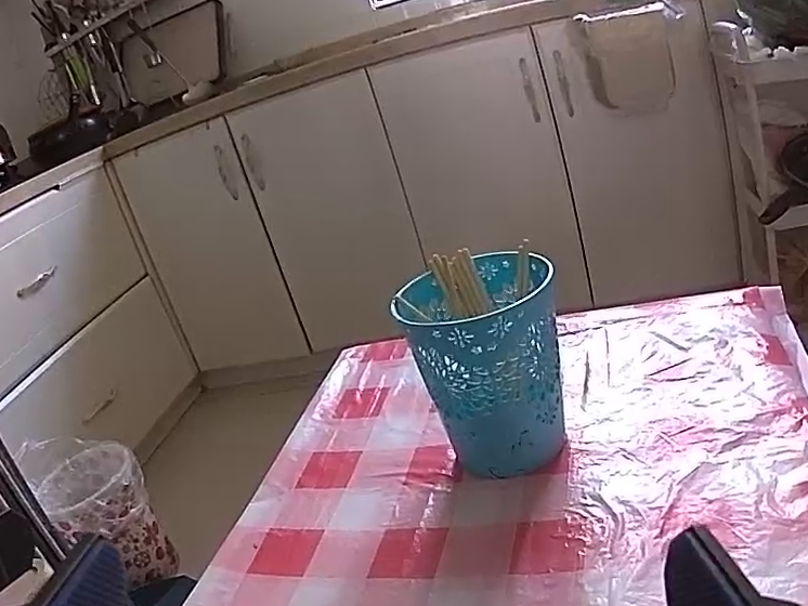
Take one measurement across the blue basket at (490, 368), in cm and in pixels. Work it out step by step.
Real size ≈ 10.9 cm
Edge pixels: (425, 382), (559, 358)
Size in pixels = √((559 - 425)² + (382 - 358)²) = 136 px
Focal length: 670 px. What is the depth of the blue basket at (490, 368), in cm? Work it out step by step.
Depth = focal length × real size / size in pixels = 670 × 10.9 / 136 = 53.7 cm
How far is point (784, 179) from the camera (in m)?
1.120
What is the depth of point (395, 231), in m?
1.550
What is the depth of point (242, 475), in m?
1.485
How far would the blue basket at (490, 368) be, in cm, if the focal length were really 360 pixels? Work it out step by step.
Depth = focal length × real size / size in pixels = 360 × 10.9 / 136 = 28.9 cm
